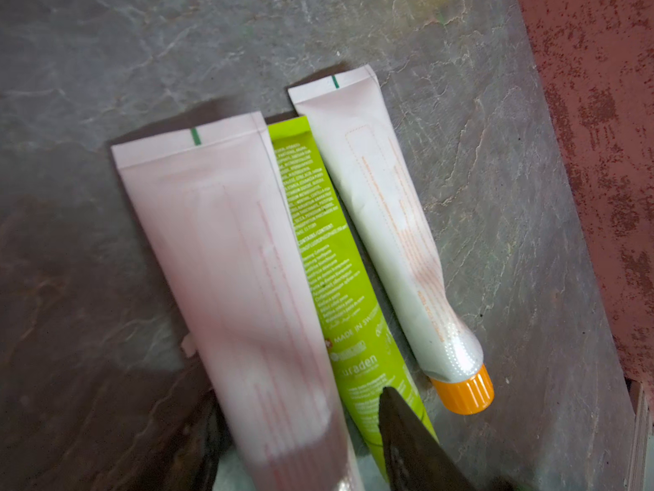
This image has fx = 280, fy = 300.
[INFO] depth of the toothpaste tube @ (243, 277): 8.5 centimetres
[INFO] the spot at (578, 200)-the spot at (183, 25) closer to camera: the spot at (183, 25)
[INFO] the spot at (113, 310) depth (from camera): 8.0 centimetres
